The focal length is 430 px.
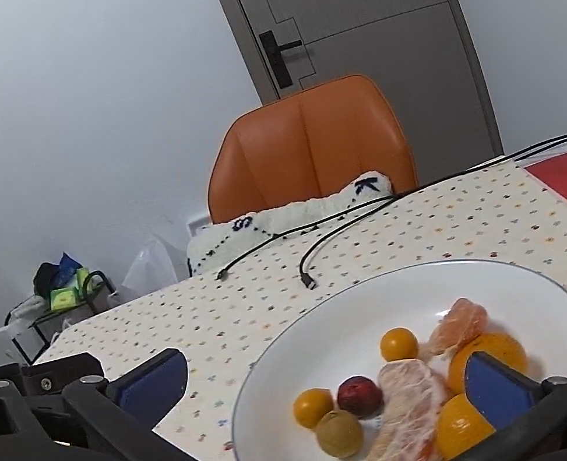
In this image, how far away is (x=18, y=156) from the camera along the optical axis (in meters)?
1.773

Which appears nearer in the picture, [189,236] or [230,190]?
[230,190]

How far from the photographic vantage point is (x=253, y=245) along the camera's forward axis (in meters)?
0.857

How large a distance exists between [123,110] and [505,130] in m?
1.564

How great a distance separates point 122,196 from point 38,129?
52.7cm

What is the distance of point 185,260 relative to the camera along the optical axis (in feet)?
5.719

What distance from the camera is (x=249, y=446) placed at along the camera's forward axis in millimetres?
216

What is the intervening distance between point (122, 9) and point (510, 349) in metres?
1.849

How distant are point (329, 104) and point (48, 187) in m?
1.522

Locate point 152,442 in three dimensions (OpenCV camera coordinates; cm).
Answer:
(-2.3, 3.5, 6.6)

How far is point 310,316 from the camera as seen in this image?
0.304m

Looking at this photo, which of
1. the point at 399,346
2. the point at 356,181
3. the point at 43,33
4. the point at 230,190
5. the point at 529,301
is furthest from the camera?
the point at 43,33

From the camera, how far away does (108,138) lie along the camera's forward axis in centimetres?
174.0

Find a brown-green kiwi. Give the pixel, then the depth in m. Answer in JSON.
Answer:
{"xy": [339, 433], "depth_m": 0.209}

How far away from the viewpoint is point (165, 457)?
62 millimetres

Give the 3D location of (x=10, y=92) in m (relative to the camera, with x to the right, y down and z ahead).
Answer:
(-1.280, -0.647, 1.668)

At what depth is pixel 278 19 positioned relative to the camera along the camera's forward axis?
60.72 inches

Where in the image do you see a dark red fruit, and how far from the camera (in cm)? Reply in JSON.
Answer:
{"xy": [359, 395], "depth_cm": 23.2}

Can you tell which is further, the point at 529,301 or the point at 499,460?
the point at 529,301
